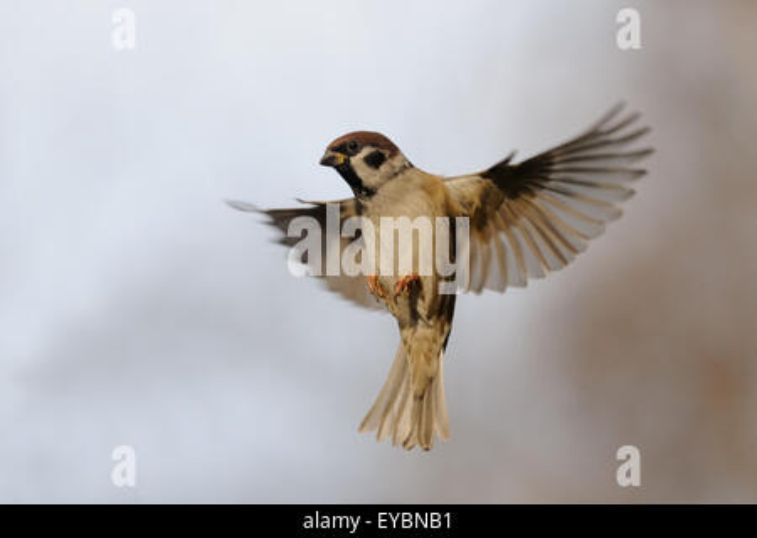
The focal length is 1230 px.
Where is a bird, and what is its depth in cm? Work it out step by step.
Location: (498, 244)
Endpoints: (360, 426), (636, 113)
Size in pixels = sqrt((636 - 360)^2 + (426 - 113)^2) = 417 px
Physical size ≈ 15.5 cm
Depth = focal length * physical size / size in pixels = 1230 * 15.5 / 417 = 45.7 cm
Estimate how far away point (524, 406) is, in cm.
61.9
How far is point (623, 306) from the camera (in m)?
0.64
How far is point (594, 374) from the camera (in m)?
0.63
